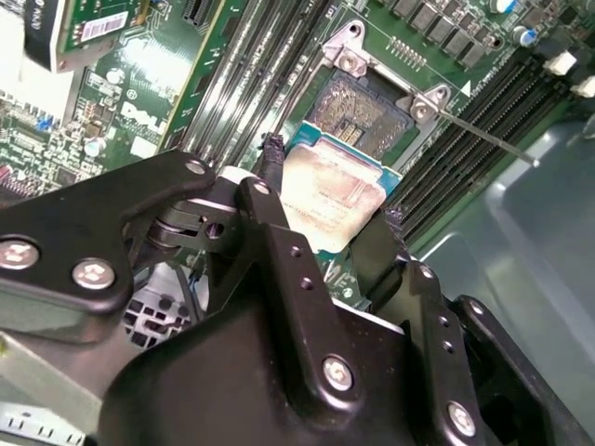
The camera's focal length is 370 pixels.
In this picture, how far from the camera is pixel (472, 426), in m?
Its depth is about 0.066 metres.
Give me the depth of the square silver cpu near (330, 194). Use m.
That's 0.145 metres.
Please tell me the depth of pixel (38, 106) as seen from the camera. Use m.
Its depth is about 0.194 metres.
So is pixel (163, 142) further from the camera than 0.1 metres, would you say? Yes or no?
Yes
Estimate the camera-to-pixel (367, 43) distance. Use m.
About 0.178 metres from the camera.
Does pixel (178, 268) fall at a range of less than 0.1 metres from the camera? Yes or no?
No
